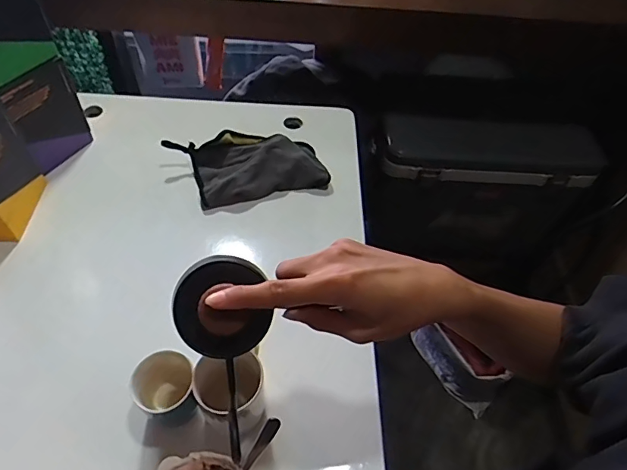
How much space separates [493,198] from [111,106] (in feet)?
2.684

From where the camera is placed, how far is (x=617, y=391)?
31.4cm

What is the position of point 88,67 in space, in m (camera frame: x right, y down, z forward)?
(-0.641, -0.476, 1.299)

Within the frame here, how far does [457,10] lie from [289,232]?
1.589 ft

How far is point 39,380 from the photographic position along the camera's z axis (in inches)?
22.02

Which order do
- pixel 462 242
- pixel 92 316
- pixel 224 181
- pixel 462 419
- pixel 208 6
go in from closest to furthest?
pixel 92 316, pixel 224 181, pixel 208 6, pixel 462 242, pixel 462 419

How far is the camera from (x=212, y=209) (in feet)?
2.311

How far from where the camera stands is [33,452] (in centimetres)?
52.3

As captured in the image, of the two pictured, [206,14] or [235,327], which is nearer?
[235,327]

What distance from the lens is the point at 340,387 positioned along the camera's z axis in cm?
56.0

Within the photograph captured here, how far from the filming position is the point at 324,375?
56.7 cm

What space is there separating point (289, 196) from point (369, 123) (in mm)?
389

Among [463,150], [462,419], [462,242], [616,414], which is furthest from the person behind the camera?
[462,419]

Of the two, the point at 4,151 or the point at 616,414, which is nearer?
the point at 616,414

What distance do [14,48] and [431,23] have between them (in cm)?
68.1

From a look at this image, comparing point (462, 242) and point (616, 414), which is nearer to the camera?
point (616, 414)

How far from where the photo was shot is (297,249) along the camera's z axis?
2.338 feet

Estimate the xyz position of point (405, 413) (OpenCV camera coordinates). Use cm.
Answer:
(27.0, 52.2, 133.4)

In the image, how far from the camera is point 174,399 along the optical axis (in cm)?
54.0

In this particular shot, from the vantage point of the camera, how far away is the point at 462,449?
4.258ft

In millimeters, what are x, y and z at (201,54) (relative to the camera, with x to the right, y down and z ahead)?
(-340, -546, 1385)

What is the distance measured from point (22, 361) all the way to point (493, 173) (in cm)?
89.9

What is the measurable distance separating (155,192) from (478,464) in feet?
3.767
